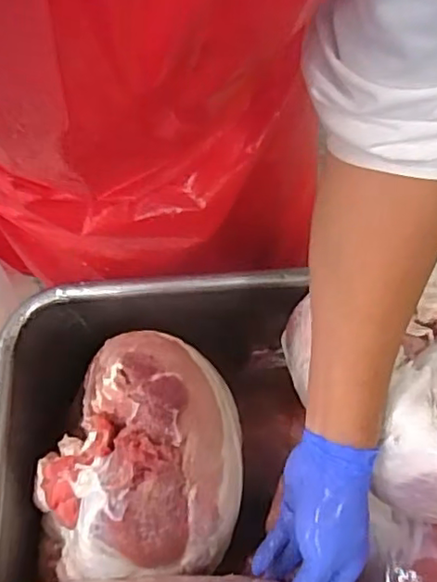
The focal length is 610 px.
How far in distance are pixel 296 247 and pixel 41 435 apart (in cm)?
40.9

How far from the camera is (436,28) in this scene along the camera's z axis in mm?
289

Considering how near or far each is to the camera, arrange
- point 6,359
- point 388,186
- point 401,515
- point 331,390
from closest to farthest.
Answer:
point 388,186 → point 331,390 → point 401,515 → point 6,359

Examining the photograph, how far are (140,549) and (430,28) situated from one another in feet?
1.62

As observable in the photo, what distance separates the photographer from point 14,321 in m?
0.67

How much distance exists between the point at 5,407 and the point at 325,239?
1.302ft

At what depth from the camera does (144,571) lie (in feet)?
1.88

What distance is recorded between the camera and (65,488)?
597 mm

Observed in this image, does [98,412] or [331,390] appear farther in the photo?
[98,412]

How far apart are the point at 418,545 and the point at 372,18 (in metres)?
0.47

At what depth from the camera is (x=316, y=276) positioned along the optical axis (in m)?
0.45

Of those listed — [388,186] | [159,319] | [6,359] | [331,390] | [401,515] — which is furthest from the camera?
[159,319]

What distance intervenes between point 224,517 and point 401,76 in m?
0.45

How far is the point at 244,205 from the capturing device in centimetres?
70.5

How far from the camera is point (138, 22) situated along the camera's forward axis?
25.7 cm

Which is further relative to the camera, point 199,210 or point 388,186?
point 199,210

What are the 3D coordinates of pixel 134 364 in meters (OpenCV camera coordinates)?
(-0.083, 0.073, 0.608)

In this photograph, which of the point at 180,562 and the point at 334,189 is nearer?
the point at 334,189

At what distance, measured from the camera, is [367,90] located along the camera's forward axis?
1.119 feet

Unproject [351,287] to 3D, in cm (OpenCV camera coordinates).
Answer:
(9.6, -0.3, 43.1)

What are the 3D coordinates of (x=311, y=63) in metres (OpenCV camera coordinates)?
(0.058, -0.143, 0.375)

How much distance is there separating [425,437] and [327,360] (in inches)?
3.82

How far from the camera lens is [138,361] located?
2.010 feet
